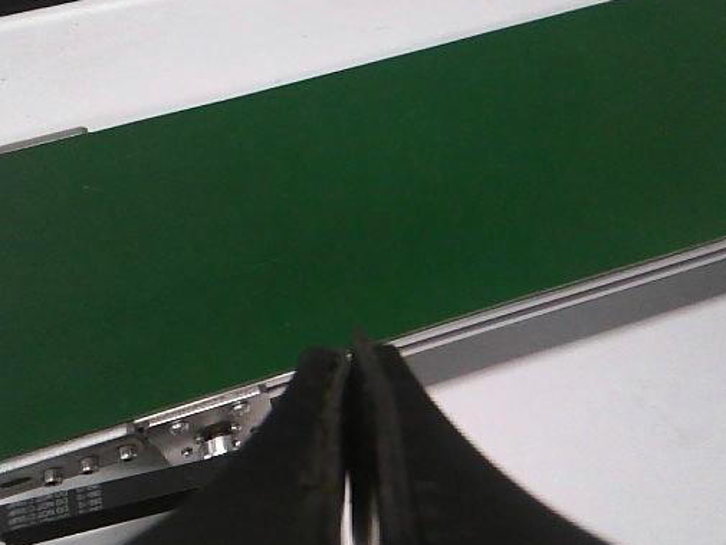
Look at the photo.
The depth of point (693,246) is 0.311 m.
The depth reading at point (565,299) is 0.308 m.
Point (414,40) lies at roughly 0.467 m from the camera.
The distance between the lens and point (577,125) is 0.341 m.
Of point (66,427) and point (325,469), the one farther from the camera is point (66,427).
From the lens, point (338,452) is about 0.089 m away.
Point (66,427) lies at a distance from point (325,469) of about 0.225 m.
